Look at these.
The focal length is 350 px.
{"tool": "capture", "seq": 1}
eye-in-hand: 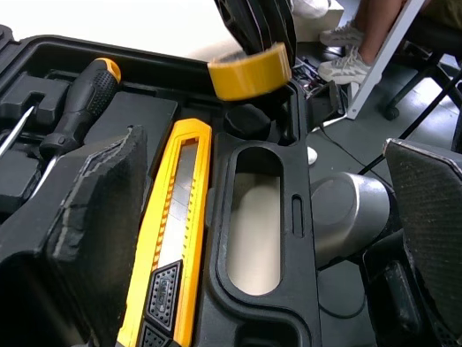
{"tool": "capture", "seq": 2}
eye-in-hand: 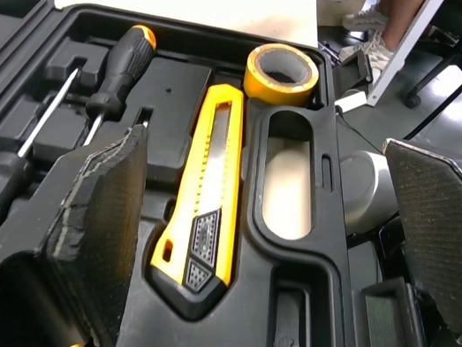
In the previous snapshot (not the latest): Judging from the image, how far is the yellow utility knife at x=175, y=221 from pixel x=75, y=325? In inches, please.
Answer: About 4.1 in.
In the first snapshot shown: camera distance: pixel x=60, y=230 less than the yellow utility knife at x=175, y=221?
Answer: yes
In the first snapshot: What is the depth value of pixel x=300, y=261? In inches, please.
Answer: Close to 6.2 in.
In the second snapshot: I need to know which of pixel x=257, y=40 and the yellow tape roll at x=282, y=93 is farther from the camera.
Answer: My answer is pixel x=257, y=40.
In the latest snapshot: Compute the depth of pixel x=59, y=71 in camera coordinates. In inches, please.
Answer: Somewhere near 8.4 in.
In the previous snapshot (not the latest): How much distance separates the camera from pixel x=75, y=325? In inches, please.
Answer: About 2.5 in.
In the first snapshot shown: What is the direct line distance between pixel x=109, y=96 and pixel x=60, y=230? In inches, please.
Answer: Around 7.0 in, point to point.
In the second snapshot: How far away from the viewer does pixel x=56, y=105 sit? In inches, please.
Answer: Roughly 7.8 in.
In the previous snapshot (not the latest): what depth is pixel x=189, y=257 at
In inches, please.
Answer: Looks like 6.1 in.
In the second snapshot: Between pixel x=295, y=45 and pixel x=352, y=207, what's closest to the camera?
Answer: Pixel x=295, y=45.
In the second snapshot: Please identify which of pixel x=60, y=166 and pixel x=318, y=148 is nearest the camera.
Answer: Looks like pixel x=60, y=166.
